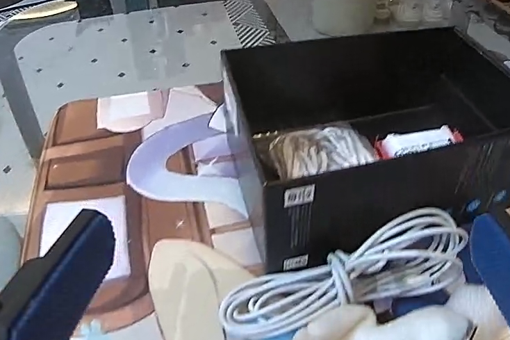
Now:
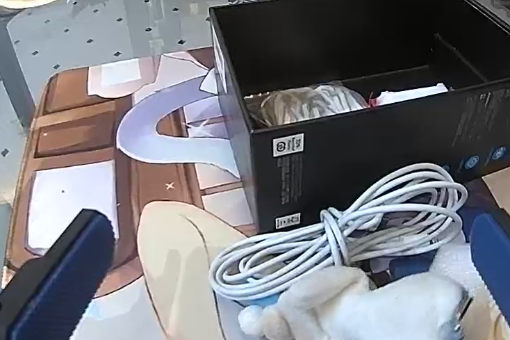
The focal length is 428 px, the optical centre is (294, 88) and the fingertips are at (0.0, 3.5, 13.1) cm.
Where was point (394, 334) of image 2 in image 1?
out of view
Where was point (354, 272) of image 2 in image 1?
[361, 309]
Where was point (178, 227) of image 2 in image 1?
[188, 265]
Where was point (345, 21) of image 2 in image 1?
[353, 64]
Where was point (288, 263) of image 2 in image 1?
[298, 304]
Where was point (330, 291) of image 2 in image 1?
[342, 329]
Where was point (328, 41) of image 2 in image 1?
[336, 82]
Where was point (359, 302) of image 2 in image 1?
[371, 335]
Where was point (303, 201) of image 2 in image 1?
[311, 245]
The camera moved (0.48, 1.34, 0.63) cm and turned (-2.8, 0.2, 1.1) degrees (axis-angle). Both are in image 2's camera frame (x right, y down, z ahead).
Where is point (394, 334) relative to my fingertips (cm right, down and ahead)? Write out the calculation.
Same point in image 1: out of view, so can't triangulate
Depth by eye ≈ 11.5 cm
Right of the camera ≈ 3.1 cm
Down from the camera ≈ 7.7 cm
Offset = (right, down, depth) − fingertips = (3.1, 7.7, 11.5) − (0.0, 3.5, 13.1) = (3.1, 4.2, -1.6) cm
If I closed now, would that point be between the fingertips? no
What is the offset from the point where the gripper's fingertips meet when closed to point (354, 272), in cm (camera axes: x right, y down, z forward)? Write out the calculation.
Same point in image 1: (361, 309)
Lens distortion: too large to triangulate
Depth by eye ≈ 14.9 cm
Right of the camera ≈ 2.2 cm
Down from the camera ≈ 6.9 cm
Offset = (right, down, depth) − fingertips = (2.2, 6.9, 14.9) − (0.0, 3.5, 13.1) = (2.2, 3.4, 1.8) cm
If I closed now, would that point be between the fingertips? no
